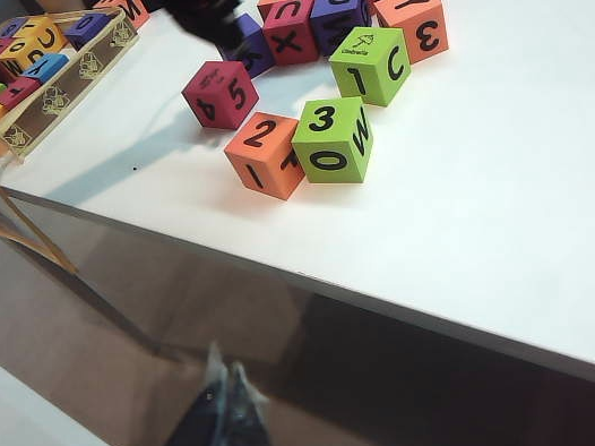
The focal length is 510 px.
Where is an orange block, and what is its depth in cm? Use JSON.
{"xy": [260, 153], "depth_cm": 42.0}
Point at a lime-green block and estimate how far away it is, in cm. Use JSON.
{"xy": [371, 62], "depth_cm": 45.0}
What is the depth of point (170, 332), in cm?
133.4
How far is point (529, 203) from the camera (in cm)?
35.9
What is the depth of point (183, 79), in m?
0.651
